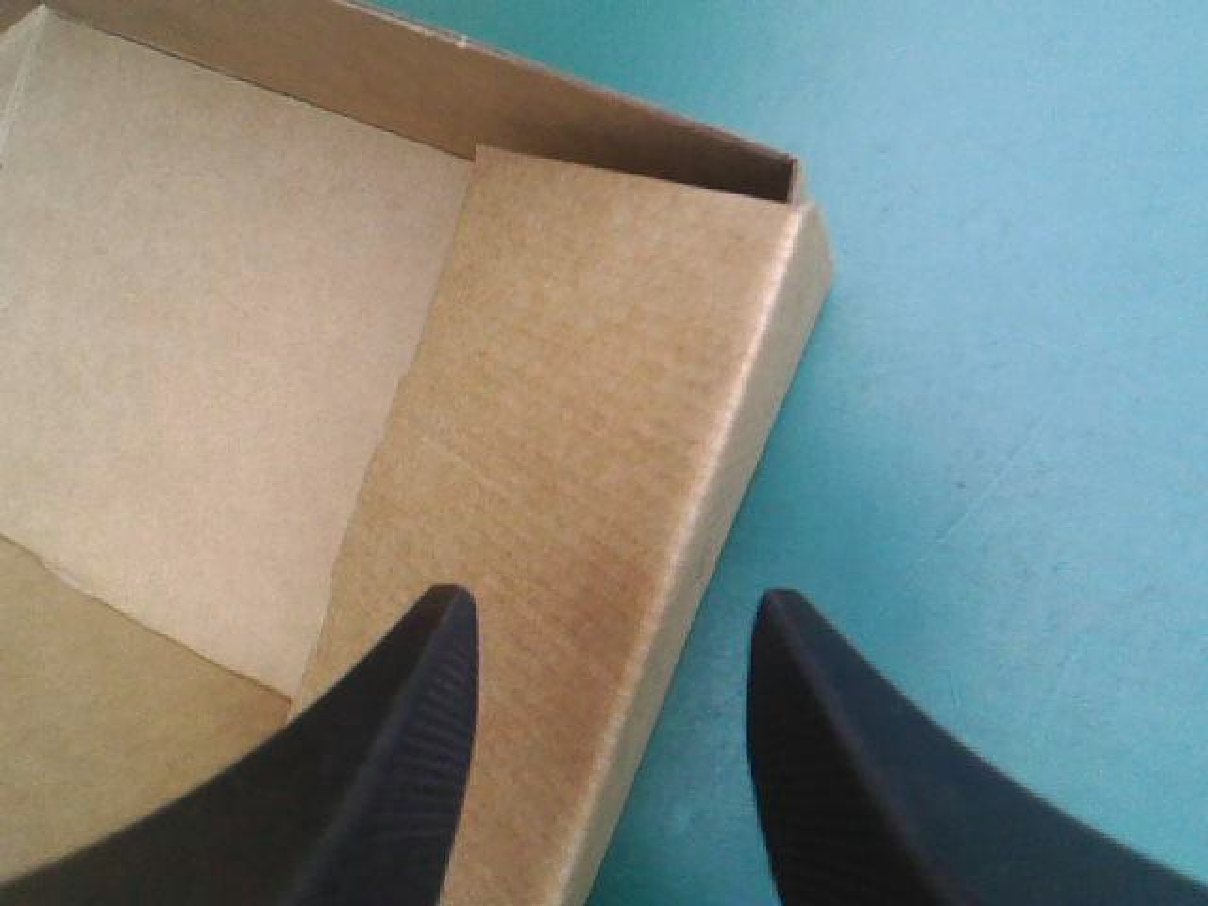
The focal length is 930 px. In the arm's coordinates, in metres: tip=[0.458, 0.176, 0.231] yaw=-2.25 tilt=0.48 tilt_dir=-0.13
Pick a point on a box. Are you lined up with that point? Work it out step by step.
Box: at (384, 310)
Going straight down, the gripper lands at: (736, 548)
Error right in the image ≈ -0.109 m
Error up in the image ≈ 0.068 m
Image right, in the arm's axes = (cos(yaw), sin(yaw)) = (cos(-2.25), sin(-2.25)) = (-0.628, -0.778)
Image up, in the arm's axes = (-sin(yaw), cos(yaw)) = (0.778, -0.628)
Move = error right · image right + error up · image up = -0.109 · (-0.628, -0.778) + 0.068 · (0.778, -0.628) = (0.121, 0.042) m
New position = tip + move = (0.458, 0.176) + (0.121, 0.042) = (0.579, 0.218) m
Distance to move = √(0.121² + 0.042²) = 0.128 m
Lined up (within 0.02 m)? 0.128 ≥ 0.02, so no
